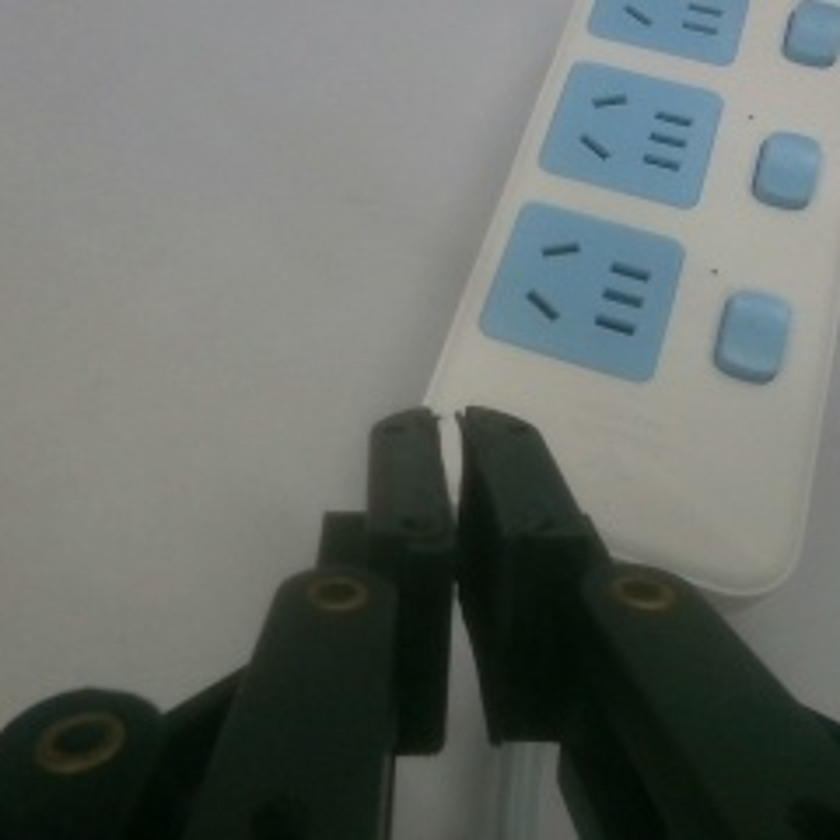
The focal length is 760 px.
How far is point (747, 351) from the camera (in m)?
0.14
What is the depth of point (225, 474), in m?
0.17
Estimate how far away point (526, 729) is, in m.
0.08
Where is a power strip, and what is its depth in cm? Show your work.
Position in the image: (645, 323)
Edges: (485, 244), (837, 303)
Size in the image = sqrt((837 - 485)**2 + (303 - 244)**2) = 357 px
Physical size ~ 6.9 cm
Depth = focal length * physical size / size in the image = 760 * 6.9 / 357 = 14.7 cm
